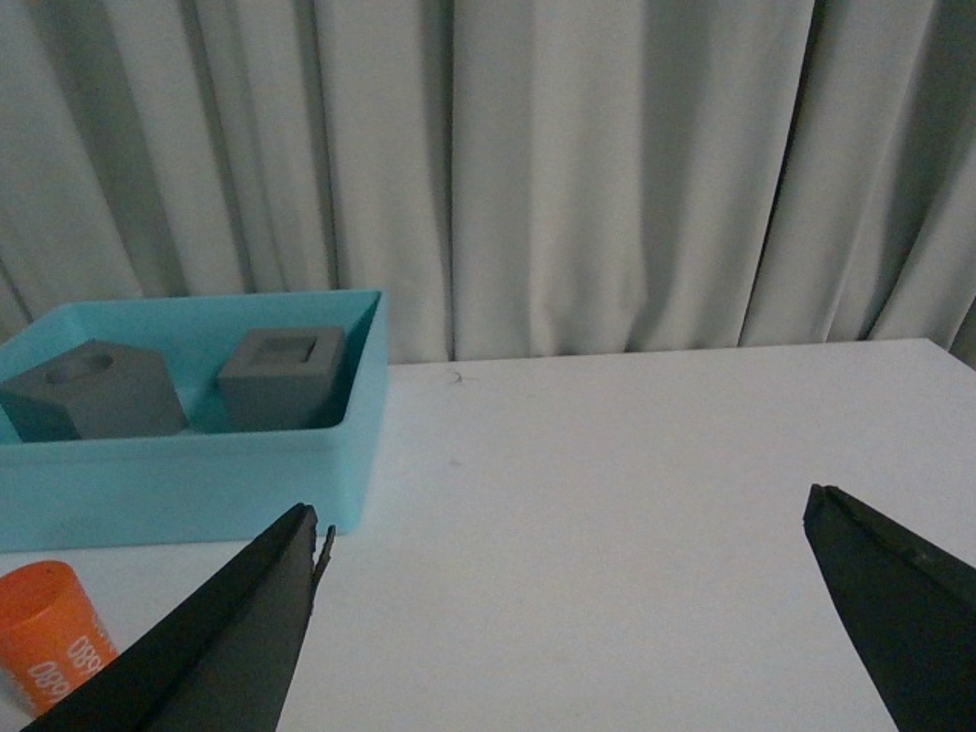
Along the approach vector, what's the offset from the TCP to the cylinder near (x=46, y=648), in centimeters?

That'd be 12.3 cm.

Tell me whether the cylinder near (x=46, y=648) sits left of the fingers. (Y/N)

Y

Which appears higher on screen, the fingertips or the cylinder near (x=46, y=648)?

In the photo, the fingertips appear higher than the cylinder near (x=46, y=648).

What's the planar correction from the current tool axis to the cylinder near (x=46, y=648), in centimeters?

Shift 23.9 cm to the left and 21.2 cm down.

